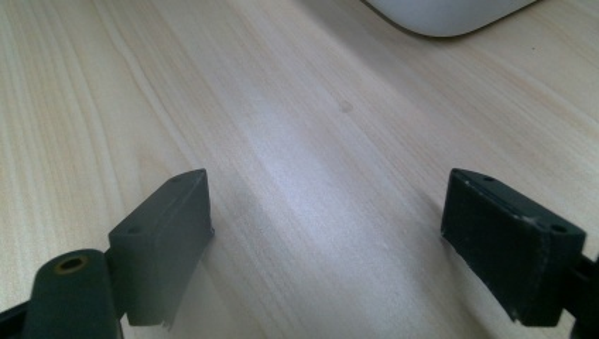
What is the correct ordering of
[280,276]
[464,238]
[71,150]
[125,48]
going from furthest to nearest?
[125,48] → [71,150] → [280,276] → [464,238]

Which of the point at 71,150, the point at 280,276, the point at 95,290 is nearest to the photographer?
the point at 95,290

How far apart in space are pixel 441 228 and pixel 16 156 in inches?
6.38

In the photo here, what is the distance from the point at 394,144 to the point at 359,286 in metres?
0.055

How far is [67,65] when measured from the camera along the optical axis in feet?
0.473

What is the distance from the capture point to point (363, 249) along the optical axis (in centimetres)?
10.0

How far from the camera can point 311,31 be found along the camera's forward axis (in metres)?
0.152

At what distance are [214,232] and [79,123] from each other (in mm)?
79

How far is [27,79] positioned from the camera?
14.0 cm

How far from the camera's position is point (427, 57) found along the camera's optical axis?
14.2 centimetres

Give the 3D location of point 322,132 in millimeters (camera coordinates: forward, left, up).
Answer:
(123, -9, 15)

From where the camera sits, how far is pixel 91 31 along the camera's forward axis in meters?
0.156

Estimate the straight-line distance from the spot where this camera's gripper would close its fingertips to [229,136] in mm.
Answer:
43

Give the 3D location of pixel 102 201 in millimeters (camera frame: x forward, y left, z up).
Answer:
(110, 71, -12)

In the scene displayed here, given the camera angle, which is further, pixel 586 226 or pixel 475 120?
pixel 475 120

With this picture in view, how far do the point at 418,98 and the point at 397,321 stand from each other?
3.47 inches

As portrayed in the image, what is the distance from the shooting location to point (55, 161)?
11.9 cm

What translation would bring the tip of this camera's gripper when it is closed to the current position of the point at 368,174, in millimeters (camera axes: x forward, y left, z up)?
(1, -17, 5)

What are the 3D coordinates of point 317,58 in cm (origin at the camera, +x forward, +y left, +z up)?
(14.3, -0.8, 5.1)

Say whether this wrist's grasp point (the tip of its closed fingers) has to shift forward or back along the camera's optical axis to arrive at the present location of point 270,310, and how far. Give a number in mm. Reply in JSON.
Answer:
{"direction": "back", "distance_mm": 21}

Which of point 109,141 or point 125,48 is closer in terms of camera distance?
point 109,141

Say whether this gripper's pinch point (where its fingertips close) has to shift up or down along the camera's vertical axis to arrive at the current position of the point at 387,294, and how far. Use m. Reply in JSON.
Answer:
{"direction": "down", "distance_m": 0.032}

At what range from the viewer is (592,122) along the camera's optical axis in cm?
12.3

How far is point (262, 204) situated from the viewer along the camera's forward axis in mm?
108

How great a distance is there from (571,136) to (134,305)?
0.157 meters

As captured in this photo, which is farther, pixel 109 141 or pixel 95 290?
pixel 109 141
